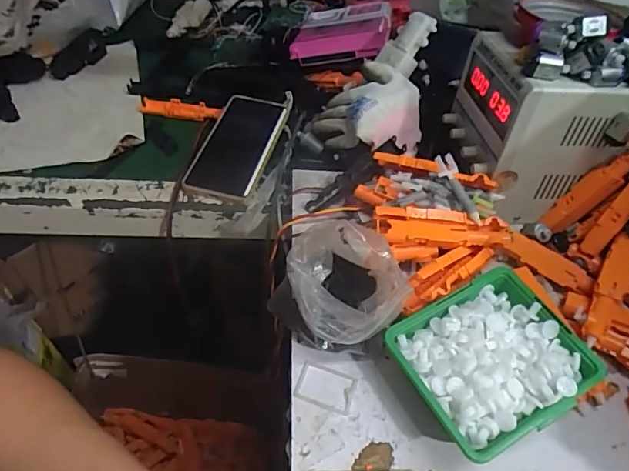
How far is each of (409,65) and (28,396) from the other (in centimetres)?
48.4

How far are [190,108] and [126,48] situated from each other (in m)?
0.198

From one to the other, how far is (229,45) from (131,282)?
1.622 feet

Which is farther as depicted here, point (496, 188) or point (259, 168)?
point (259, 168)

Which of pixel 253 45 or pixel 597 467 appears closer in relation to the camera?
pixel 597 467

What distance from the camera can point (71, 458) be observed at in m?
0.288

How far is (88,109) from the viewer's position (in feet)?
2.068

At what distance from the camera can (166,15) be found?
0.823 metres

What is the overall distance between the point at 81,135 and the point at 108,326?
1.707 feet

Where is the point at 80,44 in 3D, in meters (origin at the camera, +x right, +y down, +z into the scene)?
(-0.325, -0.266, 0.677)

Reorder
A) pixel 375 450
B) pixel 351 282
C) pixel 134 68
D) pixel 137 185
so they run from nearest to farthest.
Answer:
pixel 375 450 → pixel 351 282 → pixel 137 185 → pixel 134 68

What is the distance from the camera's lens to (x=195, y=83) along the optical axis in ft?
2.169

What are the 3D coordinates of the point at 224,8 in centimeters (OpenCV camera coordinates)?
(-15.4, -39.0, 83.2)

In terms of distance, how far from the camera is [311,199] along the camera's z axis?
0.500 meters

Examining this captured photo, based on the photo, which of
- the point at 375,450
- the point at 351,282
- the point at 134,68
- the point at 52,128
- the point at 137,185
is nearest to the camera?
the point at 375,450

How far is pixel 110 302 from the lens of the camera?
0.972 meters

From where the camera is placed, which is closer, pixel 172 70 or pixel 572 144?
pixel 572 144

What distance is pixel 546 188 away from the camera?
457mm

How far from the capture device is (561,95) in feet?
1.284

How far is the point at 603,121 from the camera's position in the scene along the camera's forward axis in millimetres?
410

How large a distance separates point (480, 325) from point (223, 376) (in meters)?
0.541

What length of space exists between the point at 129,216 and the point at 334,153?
235 millimetres

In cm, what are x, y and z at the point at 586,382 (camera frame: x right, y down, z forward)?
(19.3, 10.4, 33.8)
